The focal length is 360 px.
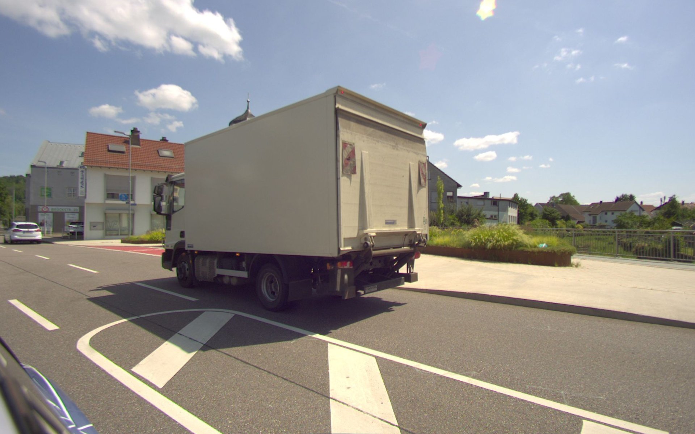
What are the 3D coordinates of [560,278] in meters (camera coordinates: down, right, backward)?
(1.29, 4.64, -7.67)

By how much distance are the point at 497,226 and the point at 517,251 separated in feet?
4.07

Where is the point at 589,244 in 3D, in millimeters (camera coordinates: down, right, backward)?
(1441, 12726, -18543)

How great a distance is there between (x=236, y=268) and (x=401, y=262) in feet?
9.81

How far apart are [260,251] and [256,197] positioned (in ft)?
2.72

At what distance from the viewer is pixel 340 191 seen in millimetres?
4599

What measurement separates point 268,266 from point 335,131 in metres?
2.49

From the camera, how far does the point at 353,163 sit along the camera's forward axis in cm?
446

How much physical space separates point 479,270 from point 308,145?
245 inches

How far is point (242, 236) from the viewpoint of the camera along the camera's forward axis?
19.9ft

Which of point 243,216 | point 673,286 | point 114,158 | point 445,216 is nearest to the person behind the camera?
point 445,216

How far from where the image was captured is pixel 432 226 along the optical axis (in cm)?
499

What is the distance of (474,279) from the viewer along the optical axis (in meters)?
8.09

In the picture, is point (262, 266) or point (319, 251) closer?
point (319, 251)

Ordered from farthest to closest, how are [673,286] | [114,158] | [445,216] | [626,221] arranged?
[626,221], [114,158], [673,286], [445,216]

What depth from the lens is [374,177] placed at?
4.26 m

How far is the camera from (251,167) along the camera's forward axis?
5.89m

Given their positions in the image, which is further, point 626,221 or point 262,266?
point 626,221

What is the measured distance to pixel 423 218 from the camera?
4783mm

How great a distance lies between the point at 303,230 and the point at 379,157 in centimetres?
156

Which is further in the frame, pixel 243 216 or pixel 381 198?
pixel 243 216

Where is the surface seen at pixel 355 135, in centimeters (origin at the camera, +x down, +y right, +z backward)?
(-96, 16, -446)

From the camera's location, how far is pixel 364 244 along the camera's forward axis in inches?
171
